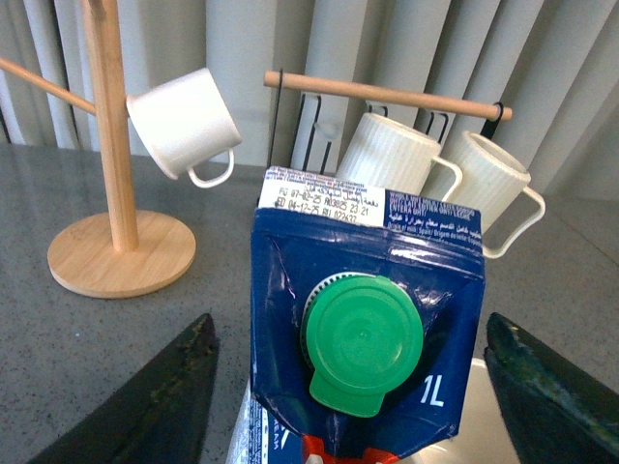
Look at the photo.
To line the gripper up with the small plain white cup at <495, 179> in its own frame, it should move 15 centimetres right and 5 centimetres down.
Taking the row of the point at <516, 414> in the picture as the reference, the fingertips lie above it.
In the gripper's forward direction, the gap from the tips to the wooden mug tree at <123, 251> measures 23 centimetres.
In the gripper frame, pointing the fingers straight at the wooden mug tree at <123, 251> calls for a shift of 18 centimetres left and 12 centimetres down.
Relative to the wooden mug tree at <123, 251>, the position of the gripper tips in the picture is lower.
